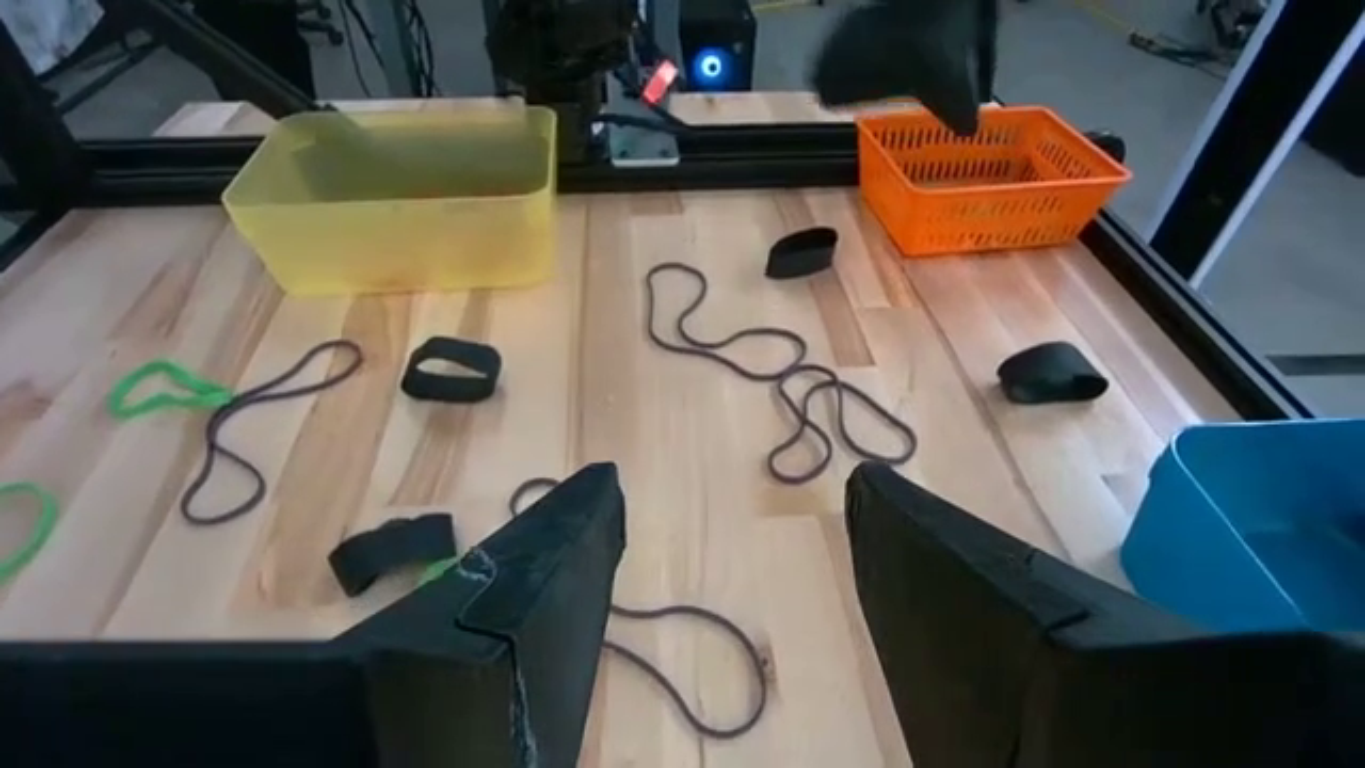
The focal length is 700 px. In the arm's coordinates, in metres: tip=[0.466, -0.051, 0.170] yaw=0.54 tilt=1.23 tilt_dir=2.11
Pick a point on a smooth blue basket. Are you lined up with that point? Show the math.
Smooth blue basket: at (1216, 542)
Going straight down, the gripper lands: below the image
Offset right in the image ~ 0.178 m
Offset up in the image ~ 0.076 m
Image right, in the arm's axes = (cos(yaw), sin(yaw)) = (cos(0.54), sin(0.54)) = (0.858, 0.514)
Image up, in the arm's axes = (-sin(yaw), cos(yaw)) = (-0.514, 0.858)
Move = offset right * image right + offset up * image up = 0.178 * (0.858, 0.514) + 0.076 * (-0.514, 0.858) = (0.114, 0.157) m
Goal = tip + move = (0.466, -0.051) + (0.114, 0.157) = (0.580, 0.106) m
Length of the move = sqrt(0.114**2 + 0.157**2) = 0.194 m
Lined up (within 0.02 m)? 0.194 >= 0.02, so no
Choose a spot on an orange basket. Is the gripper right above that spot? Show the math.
Orange basket: at (1007, 188)
Going straight down, the gripper lands: below the image
Offset right in the image ~ 0.194 m
Offset up in the image ~ 0.336 m
Image right, in the arm's axes = (cos(yaw), sin(yaw)) = (cos(0.54), sin(0.54)) = (0.858, 0.514)
Image up, in the arm's axes = (-sin(yaw), cos(yaw)) = (-0.514, 0.858)
Move = offset right * image right + offset up * image up = 0.194 * (0.858, 0.514) + 0.336 * (-0.514, 0.858) = (-0.006, 0.388) m
Goal = tip + move = (0.466, -0.051) + (-0.006, 0.388) = (0.460, 0.337) m
Length of the move = sqrt((-0.006)**2 + 0.388**2) = 0.388 m
Lined up (within 0.02 m)? 0.388 >= 0.02, so no
